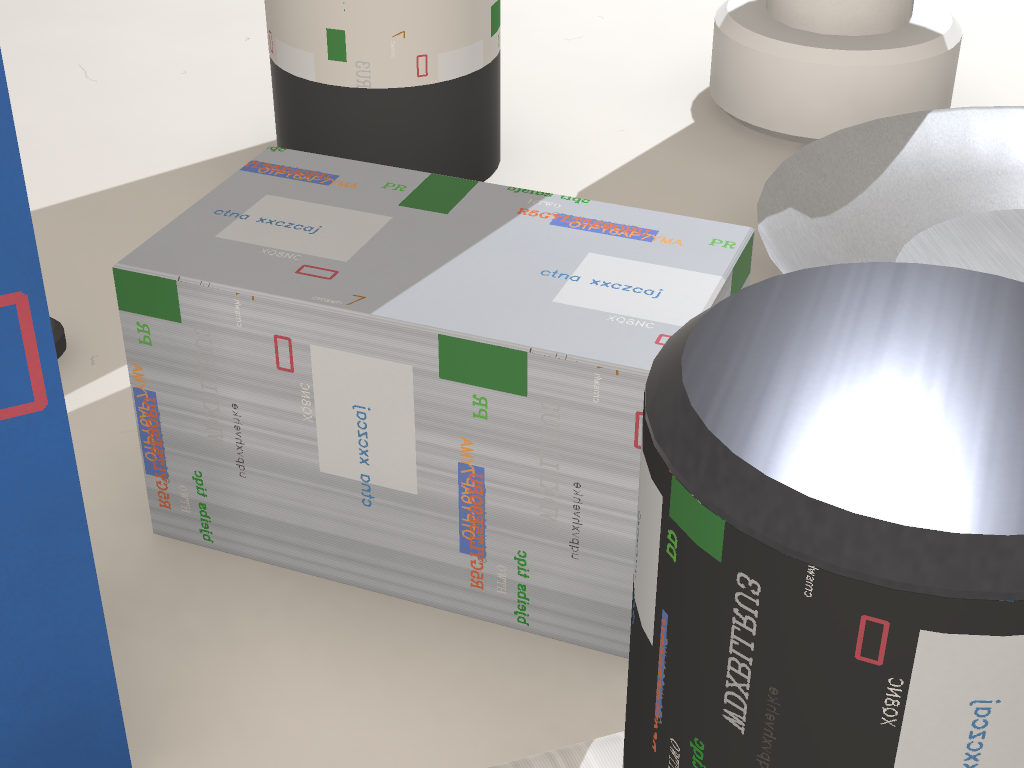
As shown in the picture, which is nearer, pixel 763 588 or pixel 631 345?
pixel 763 588

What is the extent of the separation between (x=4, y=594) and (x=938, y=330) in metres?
0.157

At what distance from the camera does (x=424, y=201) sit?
0.336m

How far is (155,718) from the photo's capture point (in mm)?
299

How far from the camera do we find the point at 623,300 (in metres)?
0.298

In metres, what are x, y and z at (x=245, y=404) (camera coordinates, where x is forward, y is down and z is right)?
(0.317, 0.004, -0.055)

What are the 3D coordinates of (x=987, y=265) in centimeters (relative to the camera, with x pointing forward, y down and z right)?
(45.2, -3.5, 14.0)

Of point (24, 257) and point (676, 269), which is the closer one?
point (24, 257)

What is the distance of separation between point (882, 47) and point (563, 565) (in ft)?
0.934

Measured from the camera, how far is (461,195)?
0.338m

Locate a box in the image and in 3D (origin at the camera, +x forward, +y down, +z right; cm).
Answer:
(413, 381), at (29.7, 0.0, -1.9)

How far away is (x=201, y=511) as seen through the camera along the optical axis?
338 millimetres

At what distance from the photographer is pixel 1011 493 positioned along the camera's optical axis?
0.516 feet

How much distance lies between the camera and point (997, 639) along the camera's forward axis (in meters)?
0.153

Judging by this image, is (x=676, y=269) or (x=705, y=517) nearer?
(x=705, y=517)

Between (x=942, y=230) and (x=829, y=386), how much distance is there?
315 millimetres

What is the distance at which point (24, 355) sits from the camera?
0.767 ft

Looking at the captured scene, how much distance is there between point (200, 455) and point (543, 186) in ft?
0.689
